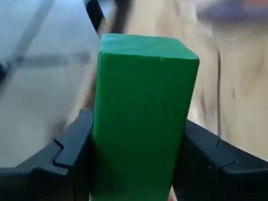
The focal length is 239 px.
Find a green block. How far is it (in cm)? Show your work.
Position in the image: (143, 119)
Opposite edges: (93, 117), (184, 125)
Size in the image = √((184 − 93)² + (125 − 117)²) = 91 px
Actual size ≈ 2.9 cm
Distance = focal length × actual size ÷ size in the image = 239 × 2.9 ÷ 91 = 7.6 cm
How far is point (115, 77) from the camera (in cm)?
7.0
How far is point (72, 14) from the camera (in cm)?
225.1
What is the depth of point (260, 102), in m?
0.286
